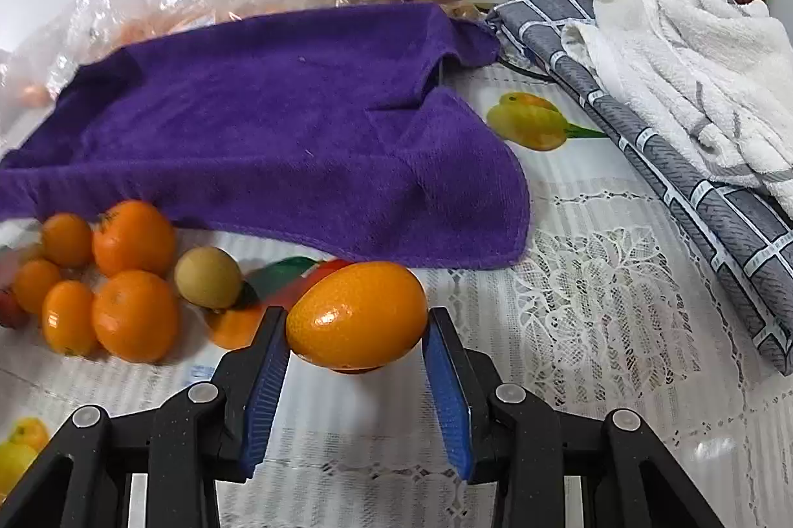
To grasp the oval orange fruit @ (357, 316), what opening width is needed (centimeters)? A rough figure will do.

Just about 4 cm.

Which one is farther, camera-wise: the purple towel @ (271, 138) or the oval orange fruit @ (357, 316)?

The more distant is the purple towel.

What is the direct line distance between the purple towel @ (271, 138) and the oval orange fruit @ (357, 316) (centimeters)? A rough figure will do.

It comes to 16 cm.

